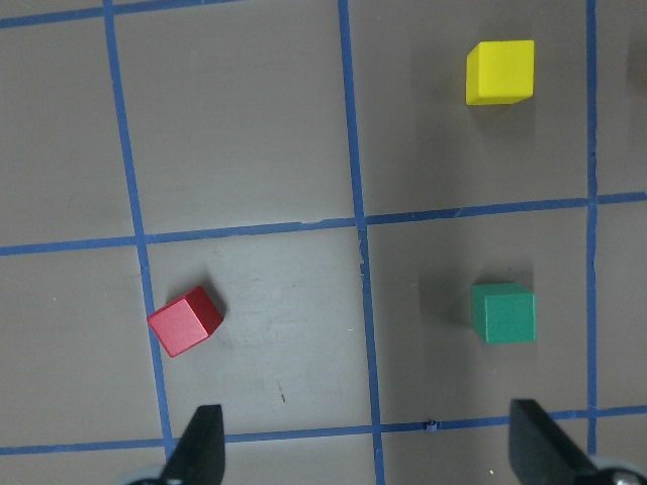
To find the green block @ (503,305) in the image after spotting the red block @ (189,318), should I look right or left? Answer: Right.
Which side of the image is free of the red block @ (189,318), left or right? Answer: Right.
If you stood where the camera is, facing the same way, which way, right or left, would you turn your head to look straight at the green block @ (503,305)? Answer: Right.
